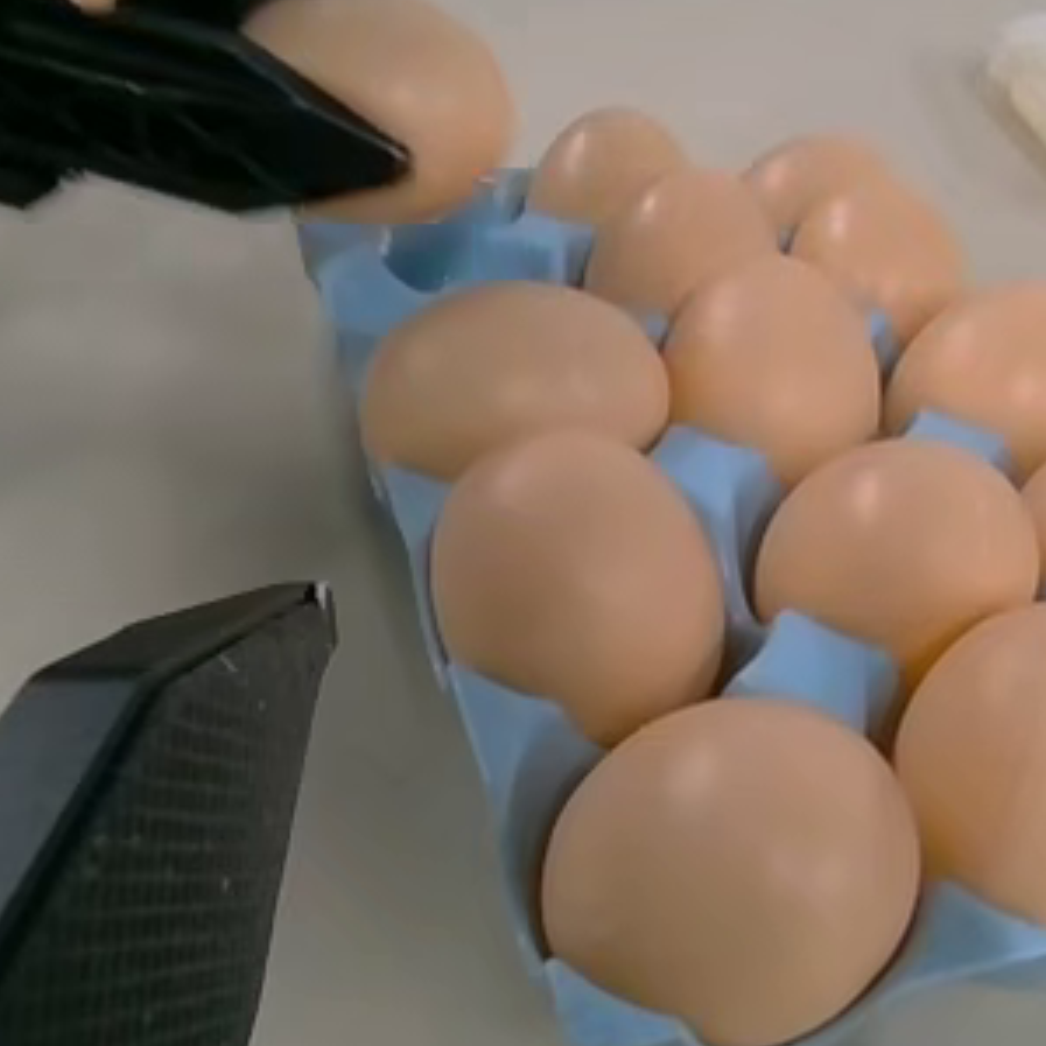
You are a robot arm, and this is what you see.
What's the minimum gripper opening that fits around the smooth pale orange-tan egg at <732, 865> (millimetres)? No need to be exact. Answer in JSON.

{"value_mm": 40}

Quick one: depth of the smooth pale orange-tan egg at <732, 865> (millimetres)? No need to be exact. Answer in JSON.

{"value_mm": 155}

